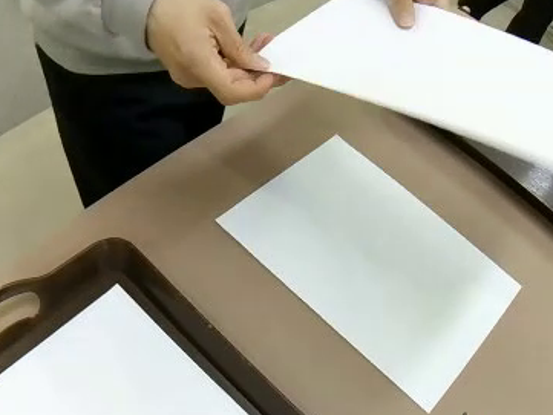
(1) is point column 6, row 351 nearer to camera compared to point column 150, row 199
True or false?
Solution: true
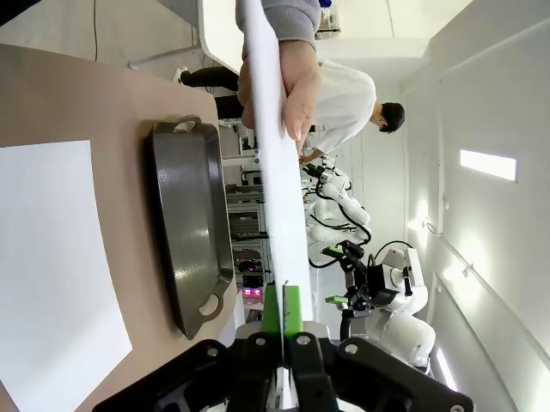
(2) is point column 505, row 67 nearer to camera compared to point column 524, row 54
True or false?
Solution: false
